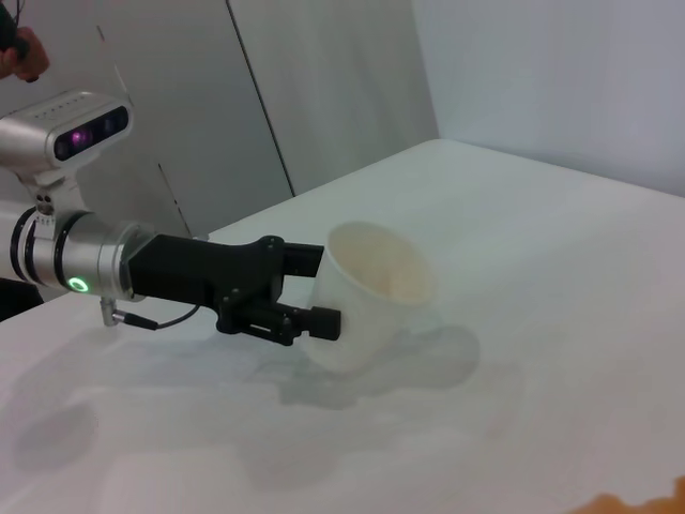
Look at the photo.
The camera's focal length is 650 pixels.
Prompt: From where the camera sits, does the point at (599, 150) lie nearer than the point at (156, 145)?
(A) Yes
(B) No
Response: A

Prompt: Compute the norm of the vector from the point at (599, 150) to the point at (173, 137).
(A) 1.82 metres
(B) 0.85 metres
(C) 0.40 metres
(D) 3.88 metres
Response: A

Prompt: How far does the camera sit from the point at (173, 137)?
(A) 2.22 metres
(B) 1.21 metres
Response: A

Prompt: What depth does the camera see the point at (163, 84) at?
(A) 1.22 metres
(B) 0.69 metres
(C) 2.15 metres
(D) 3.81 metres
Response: C

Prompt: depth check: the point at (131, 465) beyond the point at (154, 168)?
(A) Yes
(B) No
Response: B

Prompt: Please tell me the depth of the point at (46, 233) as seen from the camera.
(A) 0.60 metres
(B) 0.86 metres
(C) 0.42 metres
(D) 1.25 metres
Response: C

